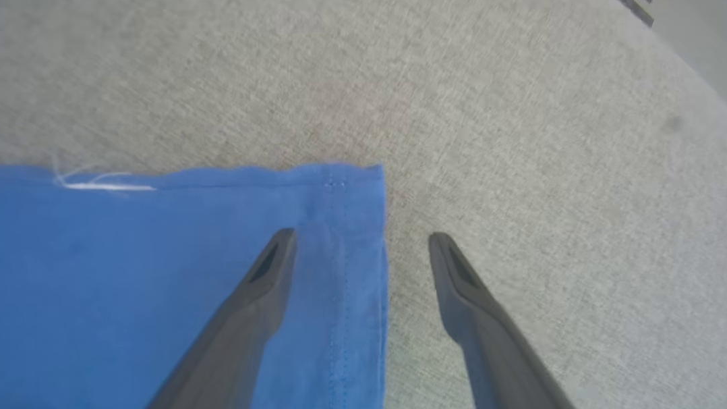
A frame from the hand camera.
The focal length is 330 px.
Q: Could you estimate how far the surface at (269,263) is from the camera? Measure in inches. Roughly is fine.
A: Estimated at 4 in.
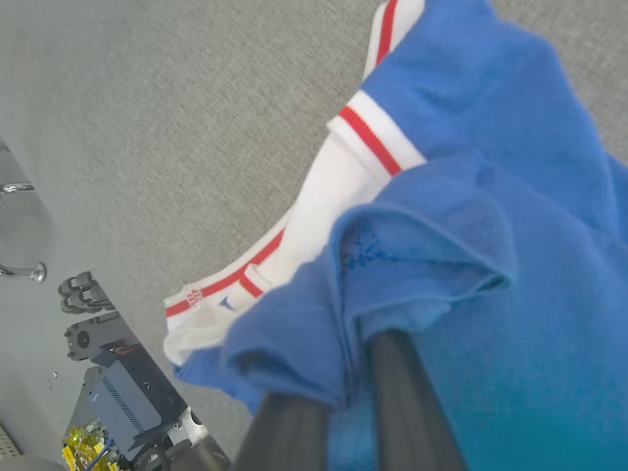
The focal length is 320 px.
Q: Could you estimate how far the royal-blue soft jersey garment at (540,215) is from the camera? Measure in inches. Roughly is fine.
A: Estimated at 4 in.
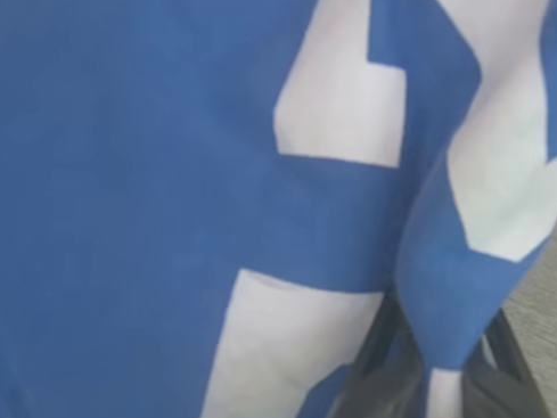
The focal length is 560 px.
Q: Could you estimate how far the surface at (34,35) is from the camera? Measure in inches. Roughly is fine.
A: Estimated at 6 in.
